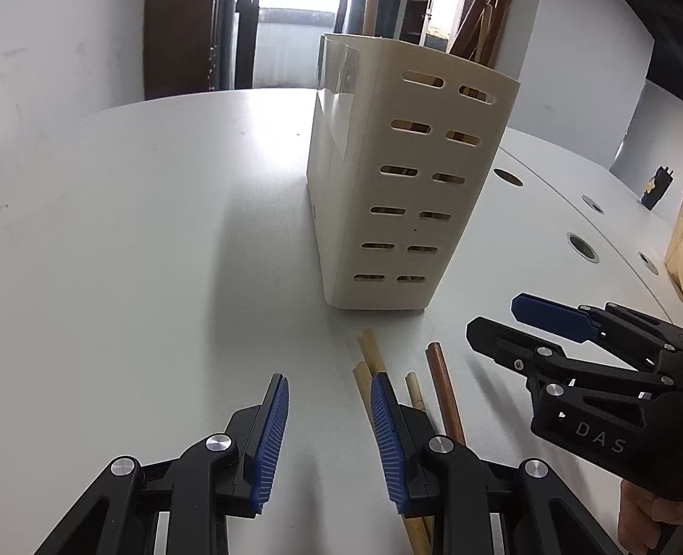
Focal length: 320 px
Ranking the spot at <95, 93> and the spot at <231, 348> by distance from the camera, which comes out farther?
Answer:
the spot at <95, 93>
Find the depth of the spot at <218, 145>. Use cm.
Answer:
about 38.6 centimeters
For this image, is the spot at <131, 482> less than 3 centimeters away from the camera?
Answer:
no
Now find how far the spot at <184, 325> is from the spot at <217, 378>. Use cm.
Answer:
about 4.4 centimeters
